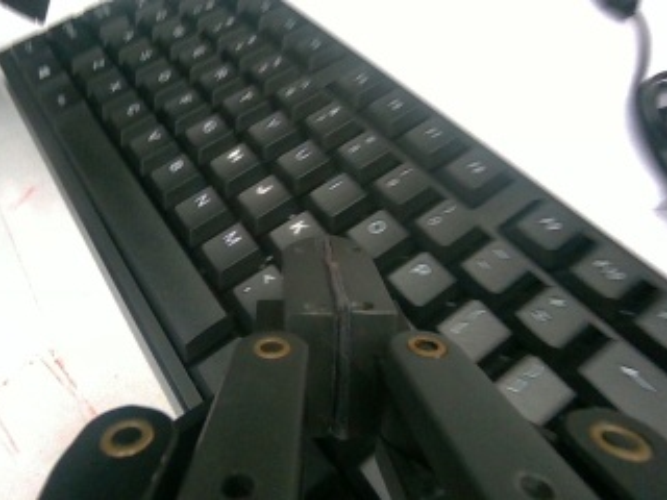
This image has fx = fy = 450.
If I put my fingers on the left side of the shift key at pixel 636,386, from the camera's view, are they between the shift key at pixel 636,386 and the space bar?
Yes.
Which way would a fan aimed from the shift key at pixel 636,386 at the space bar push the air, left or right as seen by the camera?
Left.
